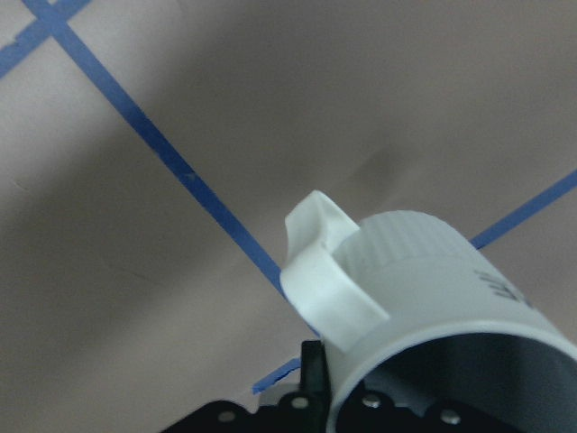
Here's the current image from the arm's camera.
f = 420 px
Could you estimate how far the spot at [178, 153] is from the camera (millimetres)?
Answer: It's 219 millimetres away.
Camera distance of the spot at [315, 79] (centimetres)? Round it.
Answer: 21 centimetres or so.
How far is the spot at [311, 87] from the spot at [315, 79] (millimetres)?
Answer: ~4 millimetres
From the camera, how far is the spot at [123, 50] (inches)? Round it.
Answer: I'd say 8 inches.
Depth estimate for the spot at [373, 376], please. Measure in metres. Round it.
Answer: Approximately 0.14 metres.
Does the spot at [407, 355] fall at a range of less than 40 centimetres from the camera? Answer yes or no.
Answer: Yes.
